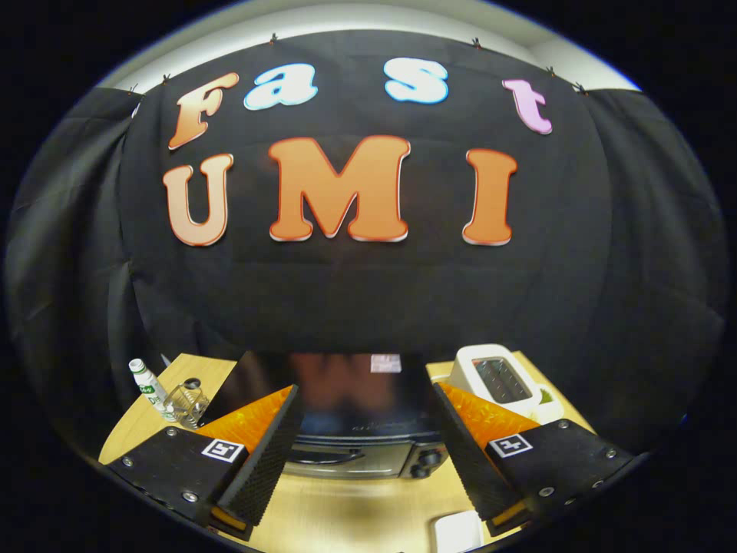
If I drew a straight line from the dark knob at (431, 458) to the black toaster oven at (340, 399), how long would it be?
14.6 cm
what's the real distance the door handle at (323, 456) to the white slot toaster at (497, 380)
30.6 cm
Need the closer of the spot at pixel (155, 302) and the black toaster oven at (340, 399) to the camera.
the black toaster oven at (340, 399)
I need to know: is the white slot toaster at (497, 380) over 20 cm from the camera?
yes
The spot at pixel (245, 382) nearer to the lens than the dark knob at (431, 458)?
no
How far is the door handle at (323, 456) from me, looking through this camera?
21.3 cm
